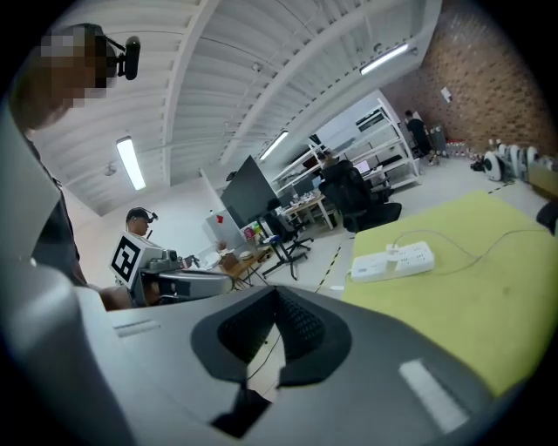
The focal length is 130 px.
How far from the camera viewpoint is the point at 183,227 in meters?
2.532

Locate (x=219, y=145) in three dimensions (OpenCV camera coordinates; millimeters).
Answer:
(-1378, -1781, 2649)

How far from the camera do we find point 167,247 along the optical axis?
222.9 centimetres

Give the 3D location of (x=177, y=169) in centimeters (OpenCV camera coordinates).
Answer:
(-230.3, -119.0, 244.2)

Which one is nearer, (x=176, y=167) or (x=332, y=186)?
(x=332, y=186)

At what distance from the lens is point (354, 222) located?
1.151 metres

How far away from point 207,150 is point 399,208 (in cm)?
352.4

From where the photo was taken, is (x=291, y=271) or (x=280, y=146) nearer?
(x=291, y=271)

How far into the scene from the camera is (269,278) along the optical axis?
216.9 centimetres

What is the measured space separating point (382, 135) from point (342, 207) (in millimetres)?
3671

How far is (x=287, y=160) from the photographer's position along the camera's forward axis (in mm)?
4965

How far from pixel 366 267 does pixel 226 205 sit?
2336 mm

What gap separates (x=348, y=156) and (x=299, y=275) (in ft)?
13.767

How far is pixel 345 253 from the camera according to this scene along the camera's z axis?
5.484ft

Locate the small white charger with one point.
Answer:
(392, 249)

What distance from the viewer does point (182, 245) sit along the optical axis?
7.986 feet

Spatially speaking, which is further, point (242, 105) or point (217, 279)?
point (242, 105)

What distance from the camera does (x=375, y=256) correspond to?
330mm
